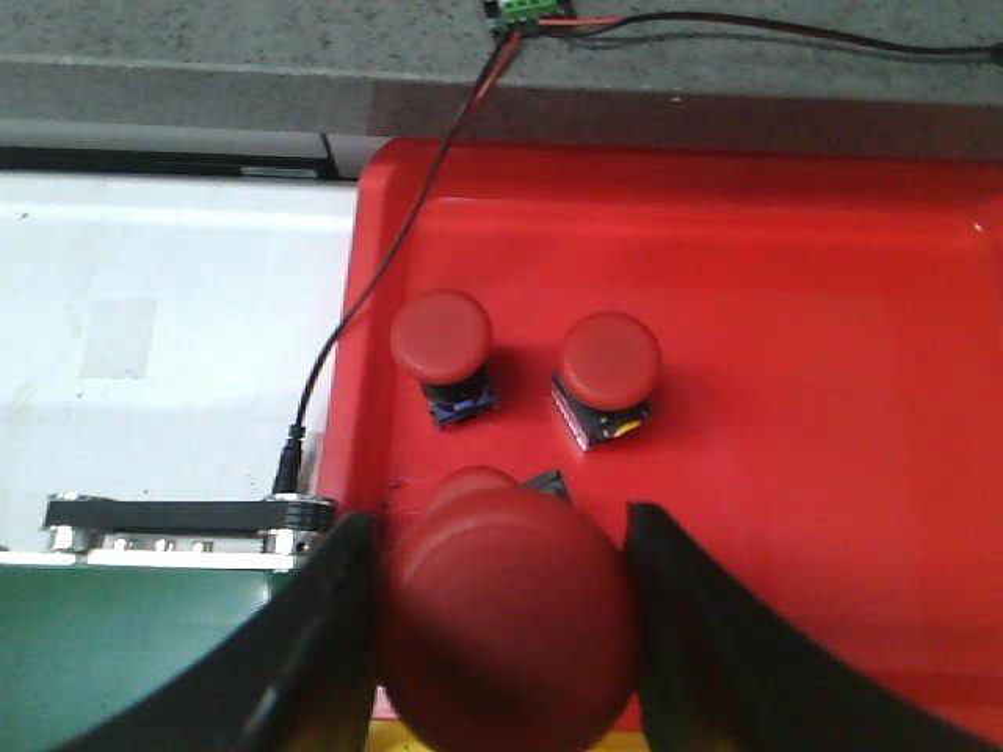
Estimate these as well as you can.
Which direction, right or left, gets the red tray at (x=820, y=293) over to the red button at (x=611, y=356)?
=> Left
In this gripper camera view, is the red button at (x=611, y=356) narrow enough to fit between fingers that open to 2.3 inches? Write 1 for yes and 0 for no.
=> 1
